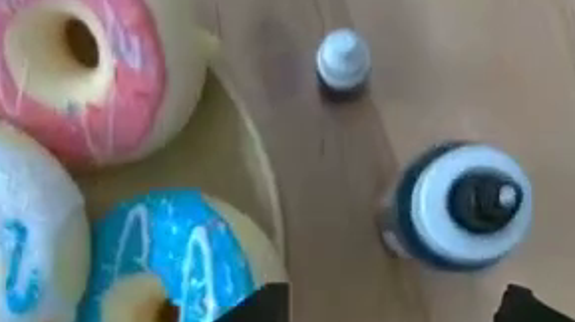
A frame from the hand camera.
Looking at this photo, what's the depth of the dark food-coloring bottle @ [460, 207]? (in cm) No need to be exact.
Depth: 15 cm.
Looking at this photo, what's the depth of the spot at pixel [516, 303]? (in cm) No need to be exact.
Depth: 9 cm.
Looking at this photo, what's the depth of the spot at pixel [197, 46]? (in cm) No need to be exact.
Depth: 21 cm.
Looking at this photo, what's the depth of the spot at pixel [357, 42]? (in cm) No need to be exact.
Depth: 21 cm.
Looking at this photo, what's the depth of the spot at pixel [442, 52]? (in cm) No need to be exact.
Depth: 25 cm.
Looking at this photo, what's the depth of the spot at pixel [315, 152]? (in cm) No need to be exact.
Depth: 25 cm.
